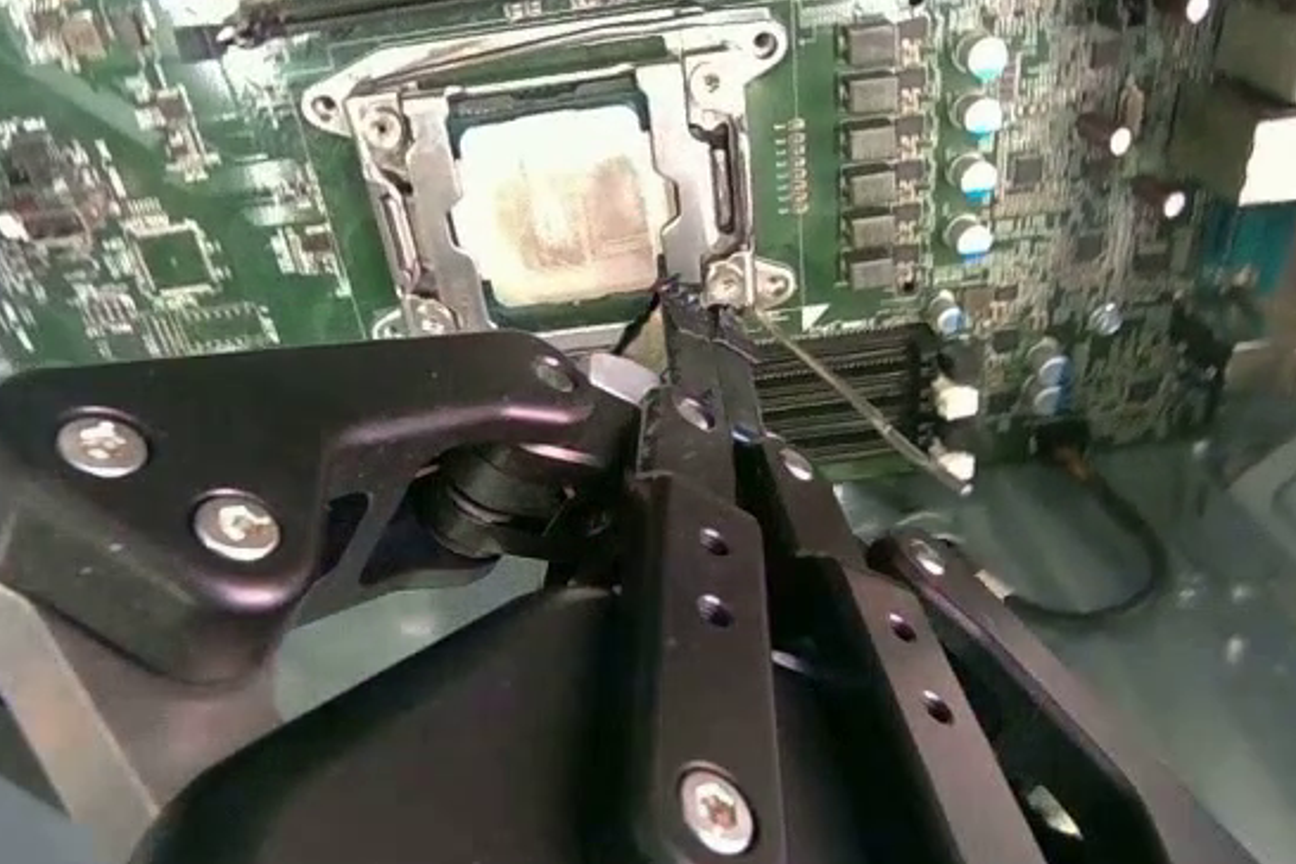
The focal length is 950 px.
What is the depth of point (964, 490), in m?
0.250
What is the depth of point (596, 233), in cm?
21.0
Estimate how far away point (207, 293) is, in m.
0.223
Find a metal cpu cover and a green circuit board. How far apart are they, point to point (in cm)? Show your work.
Metal cpu cover: at (554, 202), depth: about 20.5 cm
Green circuit board: at (98, 60), depth: about 19.4 cm
Gap in the image plane: about 9.8 cm
Depth gap = 20.5 - 19.4 = 1.1 cm
Distance = sqrt(gap in the image plane^2 + depth gap^2) = sqrt(9.8^2 + 1.1^2) = 9.9 cm
